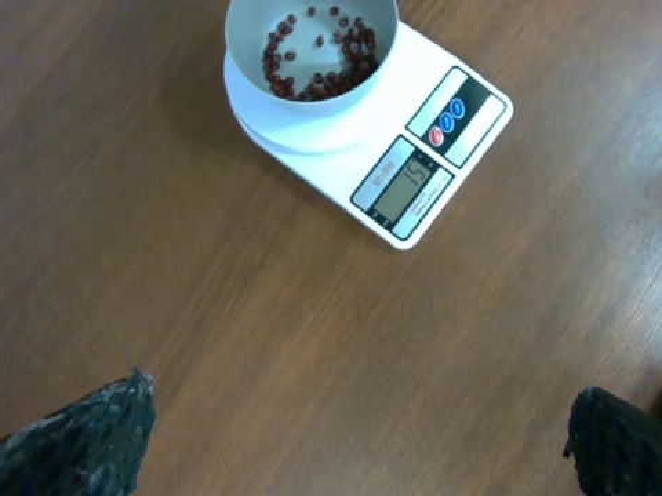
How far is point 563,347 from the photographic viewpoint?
331 millimetres

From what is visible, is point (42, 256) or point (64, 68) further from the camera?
point (64, 68)

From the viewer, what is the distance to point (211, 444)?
35.9 cm

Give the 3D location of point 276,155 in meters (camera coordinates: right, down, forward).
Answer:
(-0.043, -0.075, 0.364)

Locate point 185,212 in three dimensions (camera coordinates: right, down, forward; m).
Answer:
(-0.123, -0.030, 0.393)

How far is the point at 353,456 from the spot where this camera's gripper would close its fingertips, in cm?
27.8

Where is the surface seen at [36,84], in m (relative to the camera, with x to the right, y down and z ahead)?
(-0.271, -0.151, 0.435)

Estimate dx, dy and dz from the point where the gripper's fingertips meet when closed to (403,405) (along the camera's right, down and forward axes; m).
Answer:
(0.049, 0.088, 0.247)

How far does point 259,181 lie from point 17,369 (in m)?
0.256

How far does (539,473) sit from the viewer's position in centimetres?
32.0

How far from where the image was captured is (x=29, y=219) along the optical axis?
1.357ft

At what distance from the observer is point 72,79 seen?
431 millimetres

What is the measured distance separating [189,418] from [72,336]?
0.123 meters

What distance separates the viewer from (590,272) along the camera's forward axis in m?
0.337

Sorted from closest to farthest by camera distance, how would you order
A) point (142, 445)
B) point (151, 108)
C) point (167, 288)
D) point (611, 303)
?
point (142, 445) → point (611, 303) → point (167, 288) → point (151, 108)

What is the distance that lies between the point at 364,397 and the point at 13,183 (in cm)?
36.3

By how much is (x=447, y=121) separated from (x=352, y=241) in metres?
0.123

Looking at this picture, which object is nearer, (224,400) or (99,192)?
(224,400)

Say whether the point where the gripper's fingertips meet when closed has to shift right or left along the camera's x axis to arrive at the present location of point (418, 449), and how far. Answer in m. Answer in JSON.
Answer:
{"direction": "right", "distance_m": 0.060}

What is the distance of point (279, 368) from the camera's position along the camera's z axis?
361mm

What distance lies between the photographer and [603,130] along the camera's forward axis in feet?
1.155

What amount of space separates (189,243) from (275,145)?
0.111 metres

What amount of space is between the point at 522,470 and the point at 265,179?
0.307m

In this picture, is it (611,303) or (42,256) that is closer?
(611,303)

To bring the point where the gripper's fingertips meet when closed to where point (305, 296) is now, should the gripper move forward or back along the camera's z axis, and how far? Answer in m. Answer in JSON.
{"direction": "forward", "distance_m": 0.272}

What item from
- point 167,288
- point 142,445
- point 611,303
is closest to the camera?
point 142,445

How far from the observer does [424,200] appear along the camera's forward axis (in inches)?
13.72
